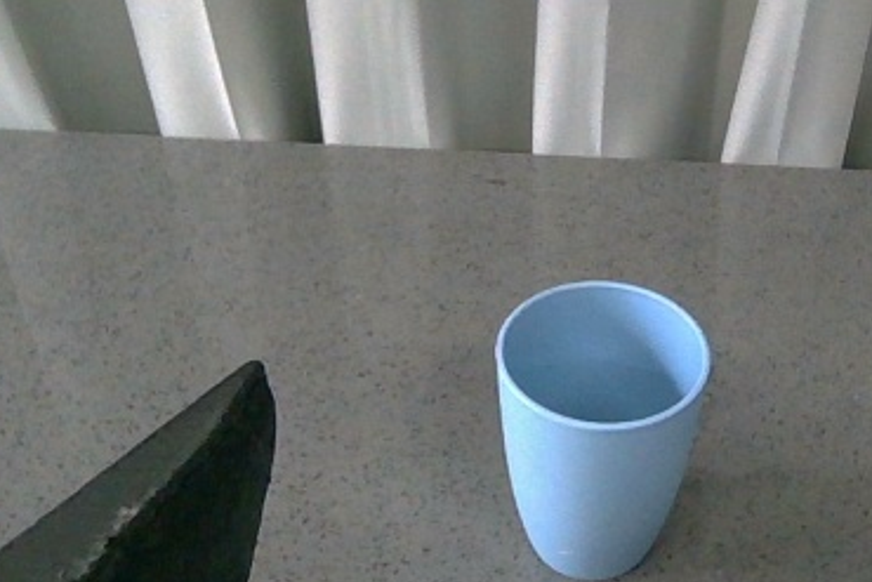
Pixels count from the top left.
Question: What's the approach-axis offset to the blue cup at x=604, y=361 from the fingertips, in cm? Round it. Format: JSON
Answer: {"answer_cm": 23}

